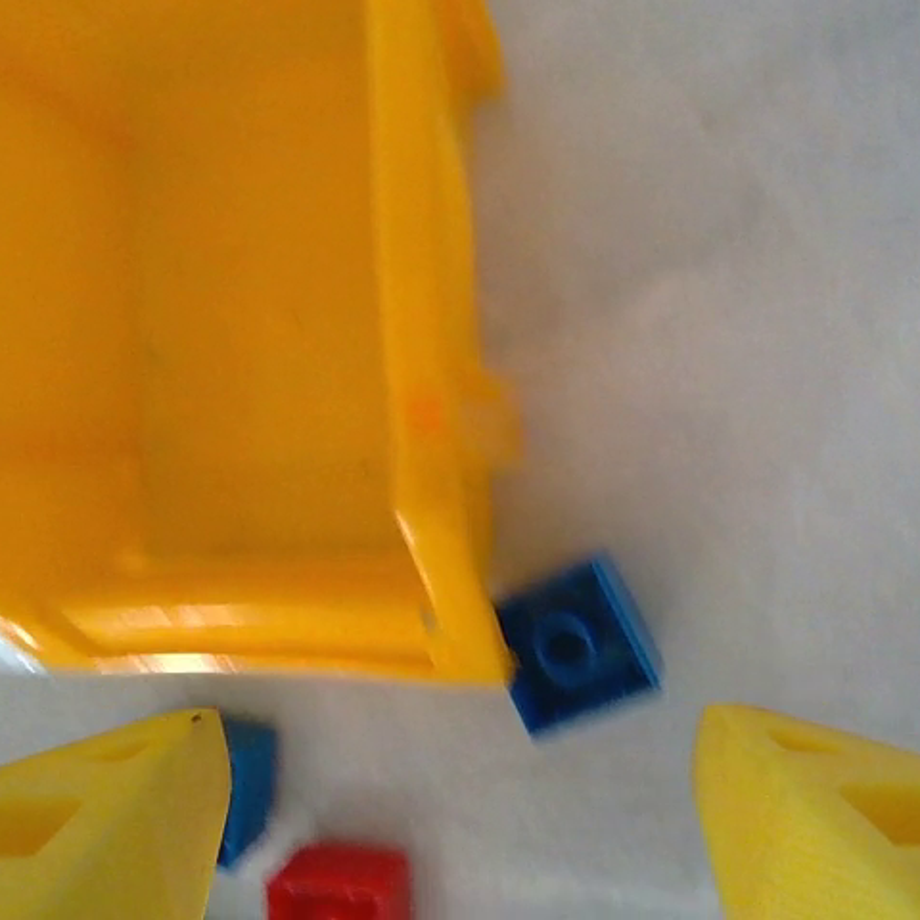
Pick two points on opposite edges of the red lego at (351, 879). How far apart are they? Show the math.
True size ≈ 3.6 cm
Opposite edges: (271, 879), (411, 879)
Size in the image = 411 - 271 = 140 px
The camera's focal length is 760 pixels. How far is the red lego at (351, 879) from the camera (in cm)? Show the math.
Depth = focal length · true size / size in the image = 760 · 3.6 / 140 = 19.5 cm
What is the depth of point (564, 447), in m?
0.188
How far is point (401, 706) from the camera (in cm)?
20.1
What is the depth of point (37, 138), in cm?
18.9
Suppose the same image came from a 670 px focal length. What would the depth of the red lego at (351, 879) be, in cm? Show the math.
Depth = focal length · true size / size in the image = 670 · 3.6 / 140 = 17.2 cm
